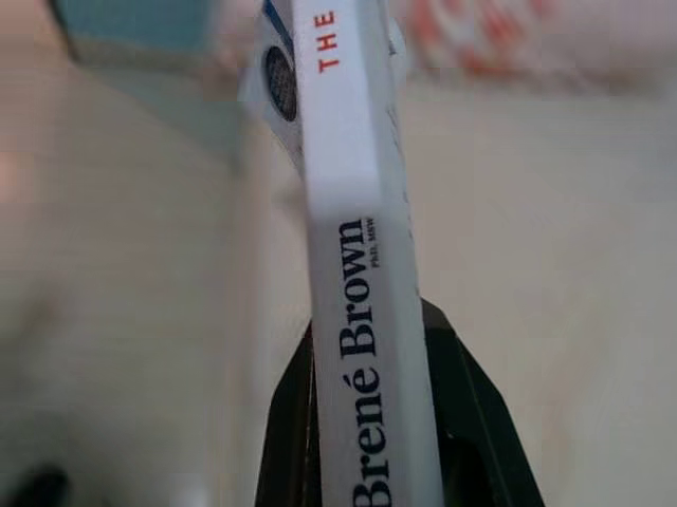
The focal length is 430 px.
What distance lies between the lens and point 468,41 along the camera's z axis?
711 mm

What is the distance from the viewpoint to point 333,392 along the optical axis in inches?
2.48

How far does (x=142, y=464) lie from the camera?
82.3 centimetres

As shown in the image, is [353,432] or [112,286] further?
[112,286]

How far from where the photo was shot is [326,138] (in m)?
0.069

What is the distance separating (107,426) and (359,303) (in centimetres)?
97.7

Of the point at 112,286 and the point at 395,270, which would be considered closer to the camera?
the point at 395,270

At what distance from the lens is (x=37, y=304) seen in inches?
34.12

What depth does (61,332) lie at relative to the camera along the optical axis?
0.868 m

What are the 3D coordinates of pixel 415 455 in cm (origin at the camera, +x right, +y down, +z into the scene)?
(1.1, 3.0, 6.1)

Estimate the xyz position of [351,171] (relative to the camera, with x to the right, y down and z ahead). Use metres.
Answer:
(0.002, -0.012, 0.068)

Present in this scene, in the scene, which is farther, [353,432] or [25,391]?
[25,391]

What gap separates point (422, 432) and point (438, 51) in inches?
30.71

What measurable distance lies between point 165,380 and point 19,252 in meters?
0.410

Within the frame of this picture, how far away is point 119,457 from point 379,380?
0.965 metres

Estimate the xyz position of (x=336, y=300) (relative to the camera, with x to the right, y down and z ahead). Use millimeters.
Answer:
(0, 8, 66)

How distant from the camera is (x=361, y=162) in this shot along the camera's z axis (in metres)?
0.067

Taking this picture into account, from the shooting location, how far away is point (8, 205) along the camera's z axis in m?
0.957

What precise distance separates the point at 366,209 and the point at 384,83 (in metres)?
0.022

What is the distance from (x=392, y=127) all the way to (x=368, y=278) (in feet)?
0.083

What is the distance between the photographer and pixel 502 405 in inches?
2.85
